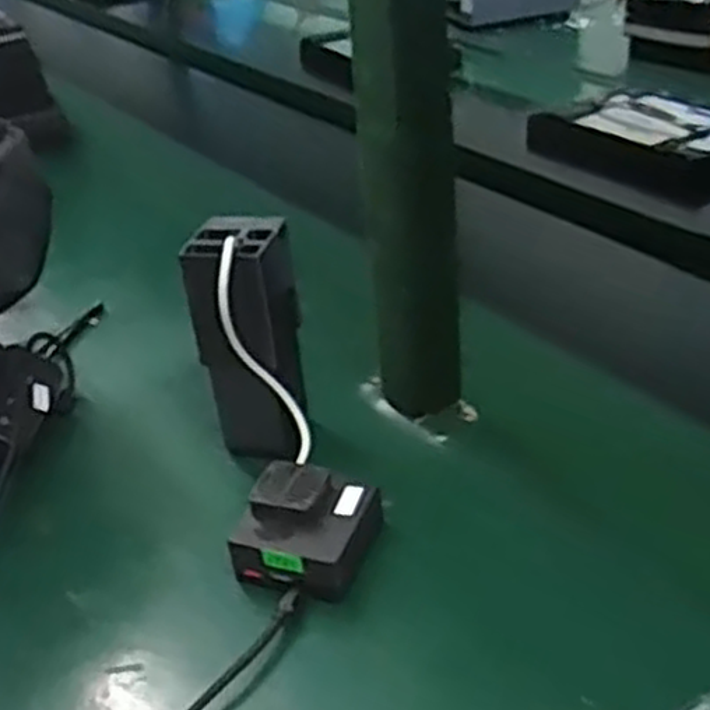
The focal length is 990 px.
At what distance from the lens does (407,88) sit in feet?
1.922

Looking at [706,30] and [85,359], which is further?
[706,30]

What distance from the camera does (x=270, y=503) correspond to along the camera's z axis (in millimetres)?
575

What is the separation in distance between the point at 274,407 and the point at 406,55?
23.3 cm

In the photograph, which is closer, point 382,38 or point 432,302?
point 382,38

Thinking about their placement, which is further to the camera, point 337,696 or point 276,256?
point 337,696

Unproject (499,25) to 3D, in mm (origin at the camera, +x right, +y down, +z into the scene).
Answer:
(226, -511, 1601)

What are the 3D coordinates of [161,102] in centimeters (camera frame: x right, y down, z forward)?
(-51.2, -66.1, 268.9)

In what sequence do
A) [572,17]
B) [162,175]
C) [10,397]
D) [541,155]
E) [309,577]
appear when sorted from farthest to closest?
[572,17] → [162,175] → [541,155] → [10,397] → [309,577]

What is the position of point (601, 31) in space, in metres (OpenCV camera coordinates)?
(0.382, -0.497, 1.584)

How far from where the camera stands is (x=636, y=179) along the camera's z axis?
1076 mm

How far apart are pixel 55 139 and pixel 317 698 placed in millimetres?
807

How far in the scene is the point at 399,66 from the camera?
58.0 cm

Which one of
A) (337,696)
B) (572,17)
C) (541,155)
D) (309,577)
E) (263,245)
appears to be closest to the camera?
(309,577)

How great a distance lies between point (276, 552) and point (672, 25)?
106.4 centimetres

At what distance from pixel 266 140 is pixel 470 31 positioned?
1050 millimetres

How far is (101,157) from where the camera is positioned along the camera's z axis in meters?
1.294

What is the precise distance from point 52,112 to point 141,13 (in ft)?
3.685

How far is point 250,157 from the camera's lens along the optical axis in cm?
257.8

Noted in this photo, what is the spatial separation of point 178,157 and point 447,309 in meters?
0.714

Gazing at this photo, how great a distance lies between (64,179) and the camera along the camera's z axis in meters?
1.299

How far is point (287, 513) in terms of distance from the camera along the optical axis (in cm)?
57.7

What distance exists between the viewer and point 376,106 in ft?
1.960
